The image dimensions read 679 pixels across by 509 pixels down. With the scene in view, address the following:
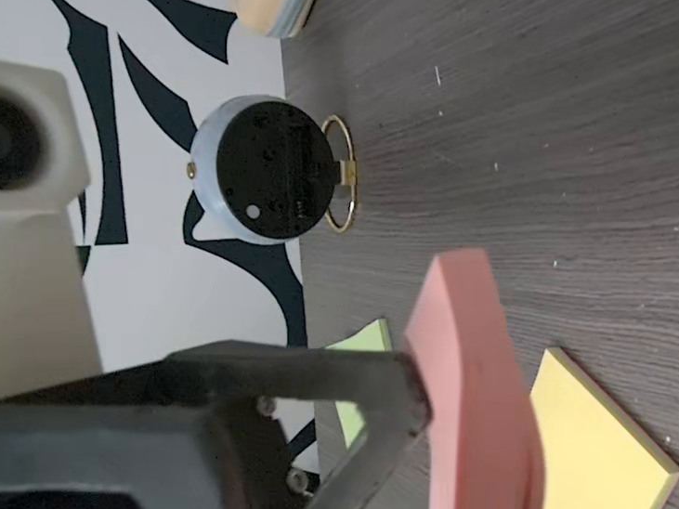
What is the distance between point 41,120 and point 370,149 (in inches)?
10.79

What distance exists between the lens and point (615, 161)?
8.77 inches

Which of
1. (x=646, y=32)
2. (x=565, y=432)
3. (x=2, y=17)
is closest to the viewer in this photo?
(x=646, y=32)

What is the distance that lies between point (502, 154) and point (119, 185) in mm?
402

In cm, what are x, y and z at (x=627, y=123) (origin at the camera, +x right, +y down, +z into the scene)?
(10.5, -4.5, 21.7)

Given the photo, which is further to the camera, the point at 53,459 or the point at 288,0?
the point at 288,0

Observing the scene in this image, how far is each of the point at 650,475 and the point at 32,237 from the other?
0.203 m

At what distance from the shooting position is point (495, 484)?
8.4 centimetres

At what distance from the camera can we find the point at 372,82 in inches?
16.29

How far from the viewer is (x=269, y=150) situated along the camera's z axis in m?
0.427

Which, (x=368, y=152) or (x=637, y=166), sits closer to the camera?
(x=637, y=166)

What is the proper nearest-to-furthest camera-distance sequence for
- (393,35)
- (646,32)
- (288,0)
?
1. (646,32)
2. (393,35)
3. (288,0)

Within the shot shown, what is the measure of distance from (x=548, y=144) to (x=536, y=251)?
0.043 m

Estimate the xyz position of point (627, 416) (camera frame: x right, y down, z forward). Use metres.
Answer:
(0.112, 0.059, 0.222)

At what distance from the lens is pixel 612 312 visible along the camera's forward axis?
0.227m

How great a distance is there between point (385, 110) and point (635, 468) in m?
0.257

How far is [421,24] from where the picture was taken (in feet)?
1.152

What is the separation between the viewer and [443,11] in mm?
330

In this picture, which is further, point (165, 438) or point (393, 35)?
point (393, 35)

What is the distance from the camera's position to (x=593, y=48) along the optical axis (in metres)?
0.232

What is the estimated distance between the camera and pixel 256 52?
0.628m

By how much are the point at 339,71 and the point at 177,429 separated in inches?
15.48

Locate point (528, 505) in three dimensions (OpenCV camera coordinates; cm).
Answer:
(2.8, 3.4, 8.5)
